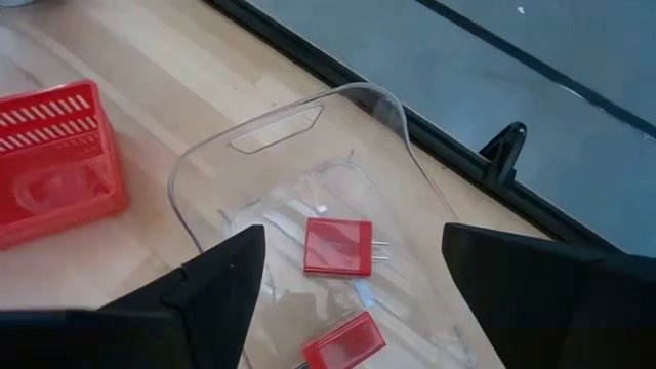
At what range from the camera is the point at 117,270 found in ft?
0.927

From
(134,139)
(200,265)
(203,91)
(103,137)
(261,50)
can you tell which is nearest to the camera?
(200,265)

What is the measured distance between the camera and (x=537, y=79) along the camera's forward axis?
1.541 meters

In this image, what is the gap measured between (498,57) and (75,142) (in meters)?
1.725

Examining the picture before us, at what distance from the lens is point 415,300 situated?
29.6 centimetres

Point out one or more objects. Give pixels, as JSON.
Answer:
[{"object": "clear container", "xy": [298, 165]}]

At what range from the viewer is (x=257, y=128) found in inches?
13.46

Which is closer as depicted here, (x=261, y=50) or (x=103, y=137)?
(x=103, y=137)

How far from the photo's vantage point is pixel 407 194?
0.331 m

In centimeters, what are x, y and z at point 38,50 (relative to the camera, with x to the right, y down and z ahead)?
(-30.6, -14.0, 35.1)

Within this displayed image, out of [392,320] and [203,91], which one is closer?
[392,320]

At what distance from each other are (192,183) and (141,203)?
0.047 meters

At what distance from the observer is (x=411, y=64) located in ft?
4.918

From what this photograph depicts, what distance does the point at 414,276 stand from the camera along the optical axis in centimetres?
30.3

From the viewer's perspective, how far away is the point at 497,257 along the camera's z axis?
7.9cm

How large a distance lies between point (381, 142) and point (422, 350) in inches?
7.75

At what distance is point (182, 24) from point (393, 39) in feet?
4.409

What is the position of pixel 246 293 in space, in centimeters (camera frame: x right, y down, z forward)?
(-2.1, 2.9, 8.8)
